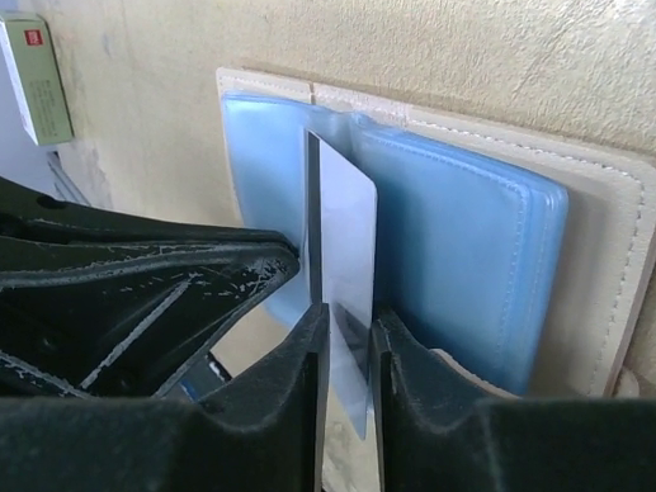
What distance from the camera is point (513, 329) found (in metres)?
0.10

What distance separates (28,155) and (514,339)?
27.85 inches

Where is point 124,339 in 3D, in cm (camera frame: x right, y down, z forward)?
(-6.7, 3.1, 16.7)

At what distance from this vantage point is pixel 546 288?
9.4 cm

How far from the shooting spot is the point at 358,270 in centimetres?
13.3

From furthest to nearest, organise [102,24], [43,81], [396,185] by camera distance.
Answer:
[43,81], [102,24], [396,185]

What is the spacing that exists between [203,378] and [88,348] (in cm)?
19.6

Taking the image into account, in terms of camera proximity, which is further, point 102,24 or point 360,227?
point 102,24

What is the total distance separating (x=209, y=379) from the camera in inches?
13.45

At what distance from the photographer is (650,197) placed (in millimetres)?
78

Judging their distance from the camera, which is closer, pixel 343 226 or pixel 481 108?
pixel 481 108

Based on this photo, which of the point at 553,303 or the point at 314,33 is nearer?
the point at 553,303

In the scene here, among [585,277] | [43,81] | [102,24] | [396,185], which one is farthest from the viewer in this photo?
[43,81]

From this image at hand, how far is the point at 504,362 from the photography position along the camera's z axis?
4.27 inches

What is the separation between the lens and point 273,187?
17.5 centimetres

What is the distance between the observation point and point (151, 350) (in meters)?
0.17

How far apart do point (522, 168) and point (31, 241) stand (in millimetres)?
135

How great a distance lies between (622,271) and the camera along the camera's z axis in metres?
0.09

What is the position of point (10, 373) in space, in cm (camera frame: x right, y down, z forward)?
(-9.4, 3.8, 15.0)

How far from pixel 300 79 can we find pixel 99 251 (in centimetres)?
8.1

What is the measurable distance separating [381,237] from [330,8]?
6.4cm

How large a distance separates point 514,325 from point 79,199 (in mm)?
596

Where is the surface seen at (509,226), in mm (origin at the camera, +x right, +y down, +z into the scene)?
(36, -4, 97)
